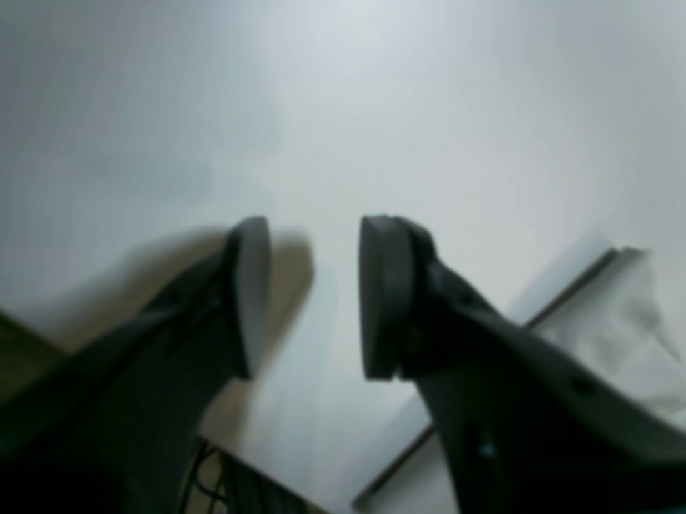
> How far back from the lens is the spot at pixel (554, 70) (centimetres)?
It's about 15.6 centimeters away.
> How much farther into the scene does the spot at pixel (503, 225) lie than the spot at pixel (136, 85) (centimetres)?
Approximately 6.5 centimeters.
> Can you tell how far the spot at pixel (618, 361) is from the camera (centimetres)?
20.9 centimeters, roughly.
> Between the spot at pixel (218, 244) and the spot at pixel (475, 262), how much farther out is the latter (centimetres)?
About 4.4 centimeters.
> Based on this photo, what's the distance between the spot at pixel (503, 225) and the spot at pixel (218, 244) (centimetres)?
Looks like 12.0 centimeters.
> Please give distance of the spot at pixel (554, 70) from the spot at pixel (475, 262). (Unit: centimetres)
I'd say 8.1 centimeters.
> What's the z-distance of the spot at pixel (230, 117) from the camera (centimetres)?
Looks like 11.9 centimeters.
